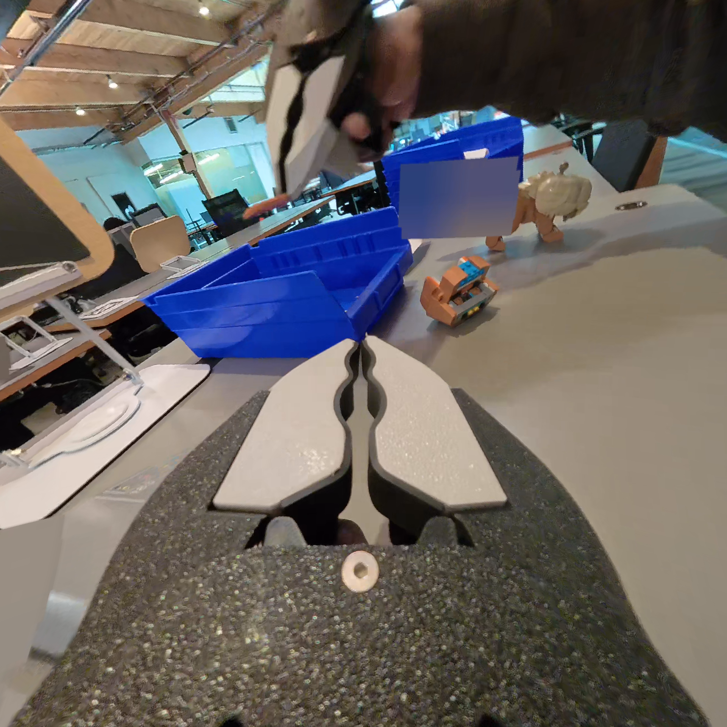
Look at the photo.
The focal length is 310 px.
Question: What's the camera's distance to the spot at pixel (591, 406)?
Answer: 19.4 cm.

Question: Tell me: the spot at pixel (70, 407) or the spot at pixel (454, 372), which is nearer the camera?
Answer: The spot at pixel (454, 372).

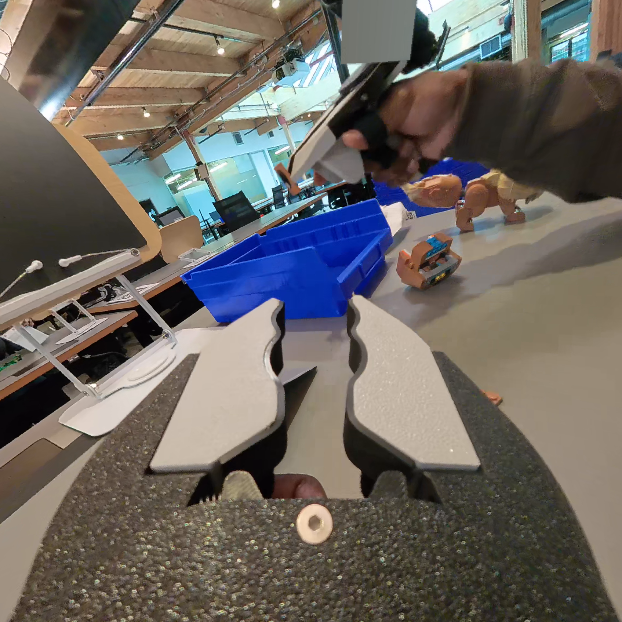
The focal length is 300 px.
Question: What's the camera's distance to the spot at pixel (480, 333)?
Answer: 26.3 cm.

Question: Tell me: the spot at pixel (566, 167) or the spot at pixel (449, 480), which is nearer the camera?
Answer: The spot at pixel (449, 480).

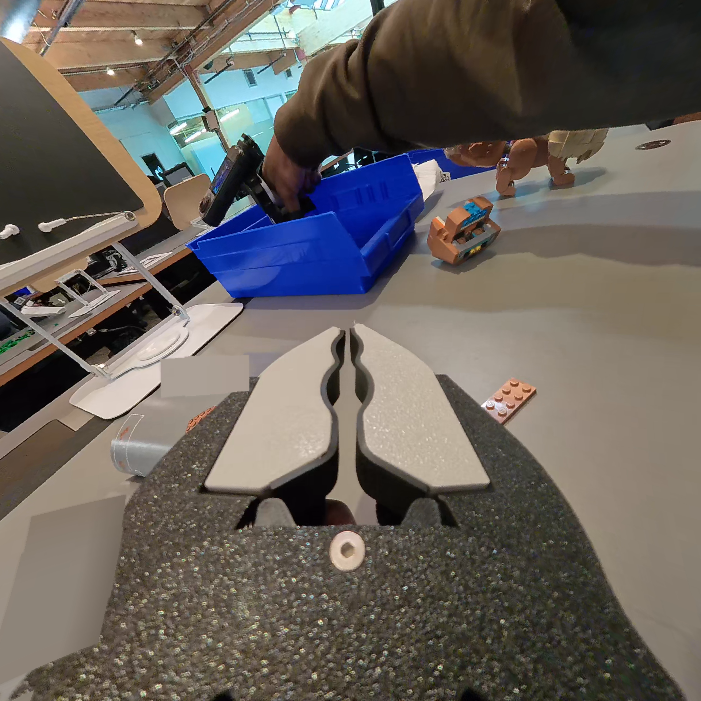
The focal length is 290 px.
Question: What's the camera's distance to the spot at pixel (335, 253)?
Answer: 32.4 cm.

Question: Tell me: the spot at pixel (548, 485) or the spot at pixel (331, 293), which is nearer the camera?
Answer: The spot at pixel (548, 485).

